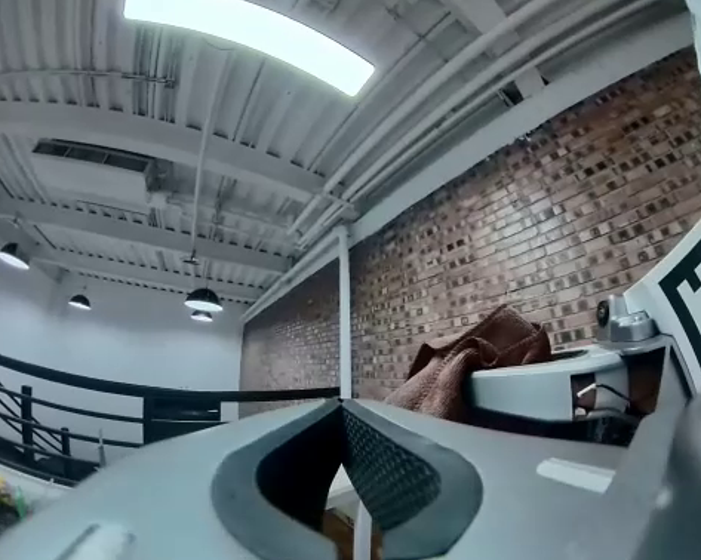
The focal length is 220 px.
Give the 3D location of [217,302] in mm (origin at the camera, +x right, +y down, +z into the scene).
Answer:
(-1730, 290, 2621)

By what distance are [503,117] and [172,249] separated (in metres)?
3.918

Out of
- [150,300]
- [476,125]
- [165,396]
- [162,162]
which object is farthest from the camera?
[150,300]

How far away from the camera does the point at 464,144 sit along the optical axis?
4.607ft

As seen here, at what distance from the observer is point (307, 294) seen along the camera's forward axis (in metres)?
3.023

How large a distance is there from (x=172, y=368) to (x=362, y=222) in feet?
18.124

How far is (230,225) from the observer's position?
2771 millimetres

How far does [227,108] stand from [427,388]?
214.5 cm

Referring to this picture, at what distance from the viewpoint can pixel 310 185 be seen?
202.2 cm

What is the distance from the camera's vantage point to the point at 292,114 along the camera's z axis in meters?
1.536

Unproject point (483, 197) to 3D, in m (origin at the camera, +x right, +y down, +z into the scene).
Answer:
(0.829, -0.515, 1.248)

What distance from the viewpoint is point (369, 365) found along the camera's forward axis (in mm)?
1766

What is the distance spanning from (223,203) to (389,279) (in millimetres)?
1933

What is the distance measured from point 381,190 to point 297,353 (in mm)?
2313

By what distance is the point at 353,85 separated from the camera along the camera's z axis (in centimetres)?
87.5

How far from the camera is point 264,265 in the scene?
3.496 metres

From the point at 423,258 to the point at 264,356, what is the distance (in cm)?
380.2

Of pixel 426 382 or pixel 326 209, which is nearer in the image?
pixel 426 382

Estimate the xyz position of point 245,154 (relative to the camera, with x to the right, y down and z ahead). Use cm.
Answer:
(-89.6, -109.4, 168.7)

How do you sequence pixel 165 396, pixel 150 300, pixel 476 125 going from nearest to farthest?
pixel 165 396 < pixel 476 125 < pixel 150 300

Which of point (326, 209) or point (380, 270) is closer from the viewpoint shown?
point (380, 270)

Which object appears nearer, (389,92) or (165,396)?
(165,396)

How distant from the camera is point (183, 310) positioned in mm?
4849
